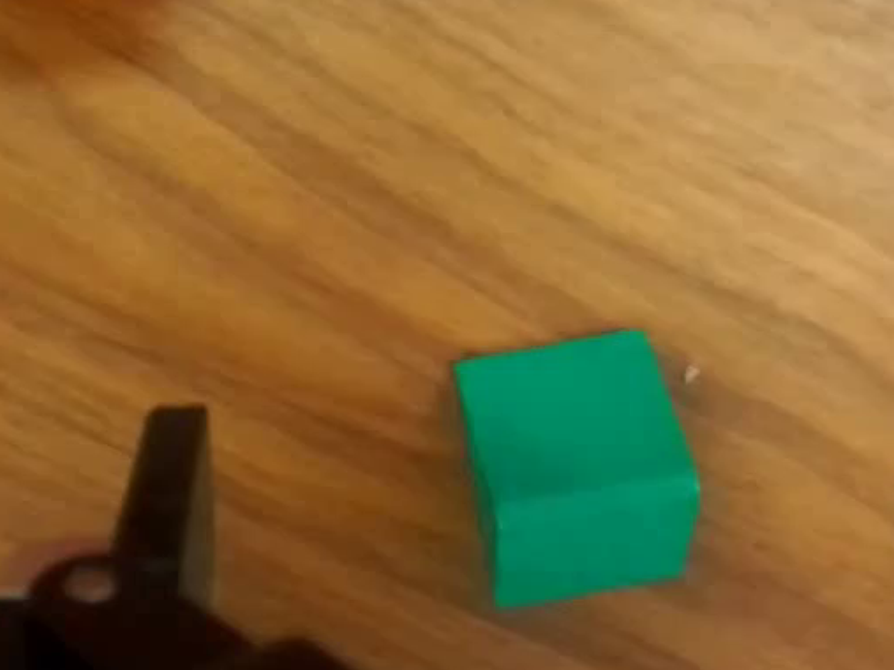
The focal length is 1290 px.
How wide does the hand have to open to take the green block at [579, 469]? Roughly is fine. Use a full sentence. To grasp the green block at [579, 469], the gripper must open about 3 cm.
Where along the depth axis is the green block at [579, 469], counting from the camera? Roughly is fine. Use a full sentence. Relative to the camera, the green block at [579, 469] sits at a depth of 18 cm.
